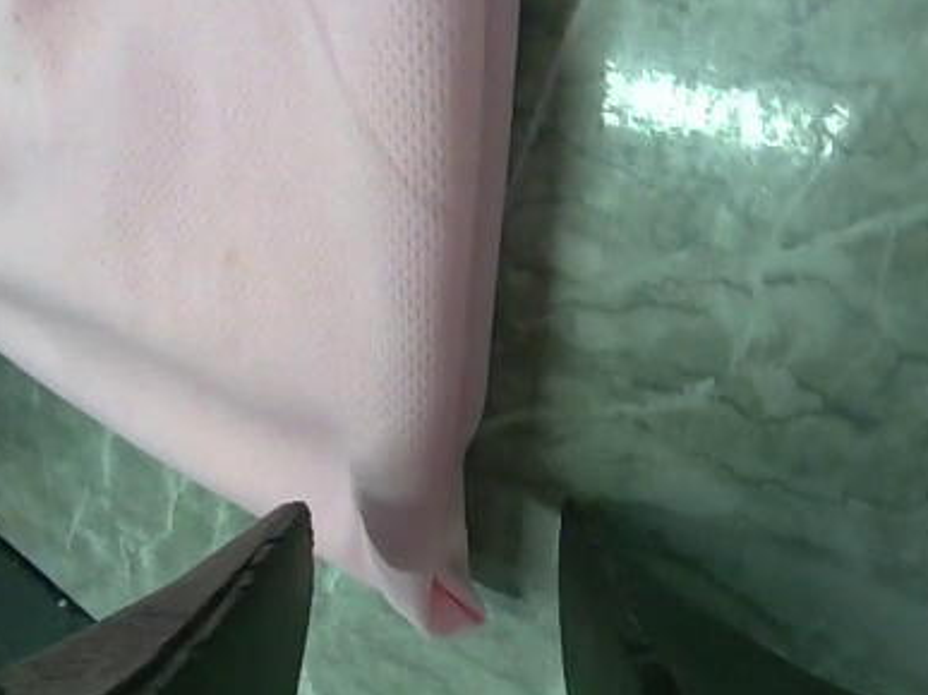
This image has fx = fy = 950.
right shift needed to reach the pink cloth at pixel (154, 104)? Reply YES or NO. NO
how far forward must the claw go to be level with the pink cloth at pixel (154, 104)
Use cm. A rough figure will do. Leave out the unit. 6
